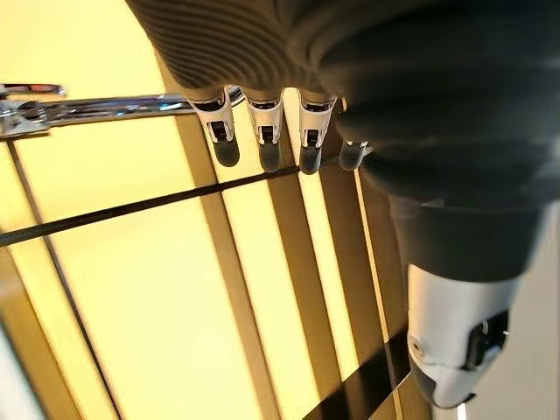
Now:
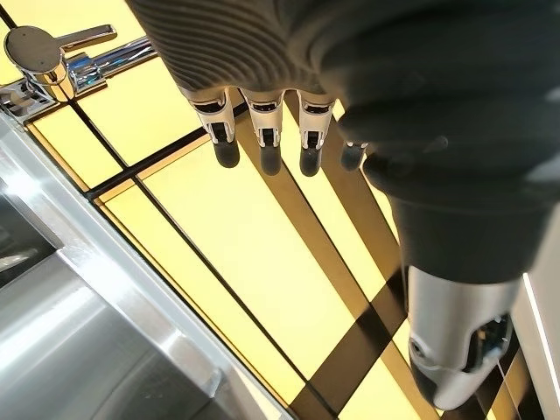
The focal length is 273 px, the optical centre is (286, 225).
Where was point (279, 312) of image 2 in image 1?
[175, 401]
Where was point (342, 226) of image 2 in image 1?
[285, 311]
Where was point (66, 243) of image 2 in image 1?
out of view
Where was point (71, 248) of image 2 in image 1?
out of view
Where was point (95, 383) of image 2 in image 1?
out of view
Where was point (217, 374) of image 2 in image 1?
out of view
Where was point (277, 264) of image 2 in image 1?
[194, 340]
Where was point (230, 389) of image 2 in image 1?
out of view
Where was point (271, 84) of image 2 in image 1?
on the gripper
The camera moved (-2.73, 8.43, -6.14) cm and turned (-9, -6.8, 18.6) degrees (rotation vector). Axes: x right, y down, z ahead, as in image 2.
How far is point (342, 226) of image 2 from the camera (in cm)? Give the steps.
Same point in image 1: (285, 311)
Lens distortion: small
Corrected for the turn = (285, 311) rotated by (9, 6.8, -18.6) degrees = (337, 258)
Disparity in y = 258 - 226 = 32 px
Pixels from centre = 258 - 225 = 33 px
Depth = (focal length * move down - pixels from centre * move ahead) / disparity = (273 * 8.43 - 33 * (-6.14)) / 32 = (2301.39 - (-202.62)) / 32 = 2504.01 / 32 = 78.3 cm
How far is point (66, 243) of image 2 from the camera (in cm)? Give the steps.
Same point in image 1: out of view, so can't triangulate
Depth: about 31.0 cm
